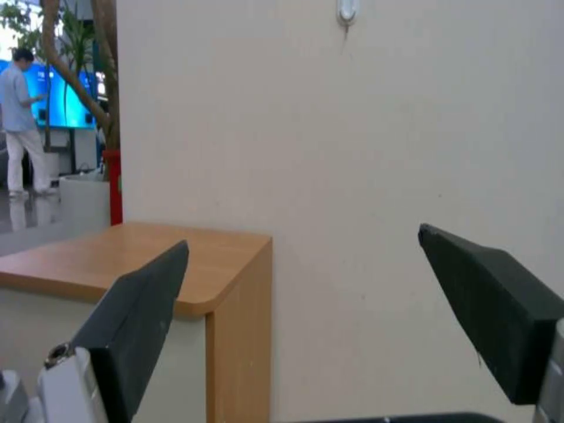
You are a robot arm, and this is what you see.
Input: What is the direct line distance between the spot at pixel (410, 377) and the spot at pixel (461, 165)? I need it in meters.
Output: 0.392 metres
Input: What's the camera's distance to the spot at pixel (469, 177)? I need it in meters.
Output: 0.613 metres
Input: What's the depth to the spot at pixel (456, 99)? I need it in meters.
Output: 0.600 metres
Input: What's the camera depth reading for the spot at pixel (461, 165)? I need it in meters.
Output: 0.613 metres
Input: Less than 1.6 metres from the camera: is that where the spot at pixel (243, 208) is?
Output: yes
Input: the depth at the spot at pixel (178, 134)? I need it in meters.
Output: 0.721 metres
